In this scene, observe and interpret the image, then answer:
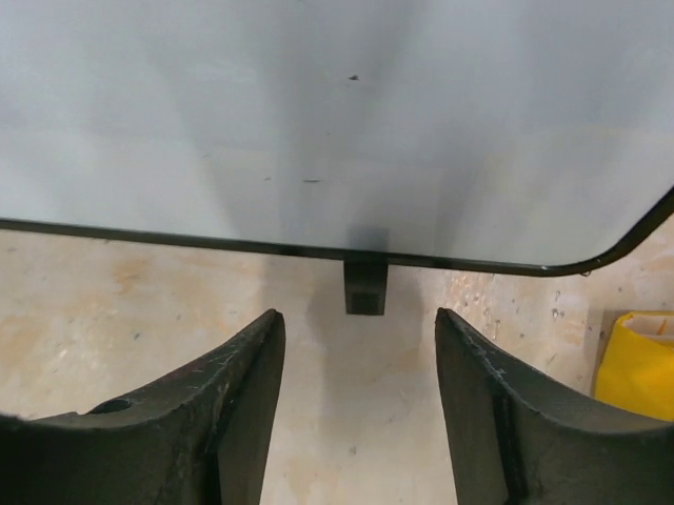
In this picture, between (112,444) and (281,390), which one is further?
(281,390)

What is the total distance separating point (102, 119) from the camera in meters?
0.100

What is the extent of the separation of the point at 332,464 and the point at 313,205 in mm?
106

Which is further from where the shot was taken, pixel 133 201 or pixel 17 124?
pixel 133 201

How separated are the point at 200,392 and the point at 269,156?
0.171 ft

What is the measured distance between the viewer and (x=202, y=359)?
0.103 metres

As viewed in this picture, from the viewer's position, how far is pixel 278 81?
85 mm

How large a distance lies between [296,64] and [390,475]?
151 millimetres

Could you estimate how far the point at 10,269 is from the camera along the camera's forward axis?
6.72 inches

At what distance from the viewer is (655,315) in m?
0.162

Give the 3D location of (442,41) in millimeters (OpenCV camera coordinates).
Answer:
(17, -35, 74)

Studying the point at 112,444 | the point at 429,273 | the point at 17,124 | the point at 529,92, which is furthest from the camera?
the point at 429,273

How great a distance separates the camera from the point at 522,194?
0.345 feet

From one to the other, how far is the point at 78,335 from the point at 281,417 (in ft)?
0.261

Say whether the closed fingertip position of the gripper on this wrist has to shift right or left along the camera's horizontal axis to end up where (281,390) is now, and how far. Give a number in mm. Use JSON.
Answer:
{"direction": "left", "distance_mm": 28}

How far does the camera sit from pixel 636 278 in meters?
0.165

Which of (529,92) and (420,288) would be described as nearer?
(529,92)

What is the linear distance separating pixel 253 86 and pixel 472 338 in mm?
79

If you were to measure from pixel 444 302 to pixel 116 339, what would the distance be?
121mm

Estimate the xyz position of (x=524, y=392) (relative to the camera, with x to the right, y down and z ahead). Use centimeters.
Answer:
(3.5, 2.6, 8.1)

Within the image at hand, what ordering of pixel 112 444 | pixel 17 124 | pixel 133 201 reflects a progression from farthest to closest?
pixel 133 201 → pixel 17 124 → pixel 112 444

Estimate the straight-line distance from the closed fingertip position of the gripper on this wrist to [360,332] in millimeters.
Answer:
22

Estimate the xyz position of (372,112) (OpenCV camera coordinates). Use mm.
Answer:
(7, -27, 89)

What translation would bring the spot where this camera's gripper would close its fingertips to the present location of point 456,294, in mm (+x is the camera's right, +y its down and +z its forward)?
(37, -6, 18)

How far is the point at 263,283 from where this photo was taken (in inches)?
6.64

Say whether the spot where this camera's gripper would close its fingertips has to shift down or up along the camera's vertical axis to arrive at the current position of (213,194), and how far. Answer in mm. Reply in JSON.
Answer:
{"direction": "up", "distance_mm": 36}

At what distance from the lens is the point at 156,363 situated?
0.171m
